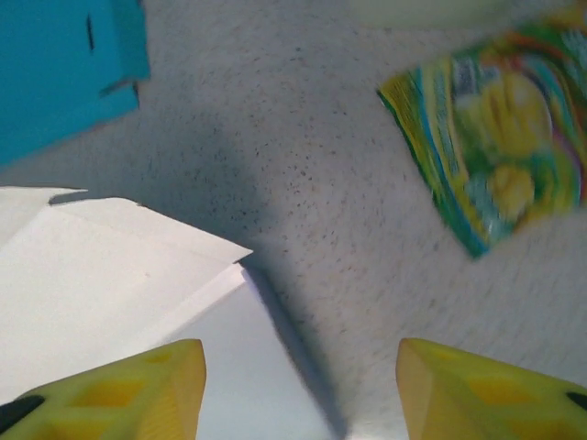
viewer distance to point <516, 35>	0.216 m
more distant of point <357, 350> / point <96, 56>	point <96, 56>
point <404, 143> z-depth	0.257 m
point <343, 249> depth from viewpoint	0.263 m
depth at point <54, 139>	0.383 m
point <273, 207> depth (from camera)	0.287 m
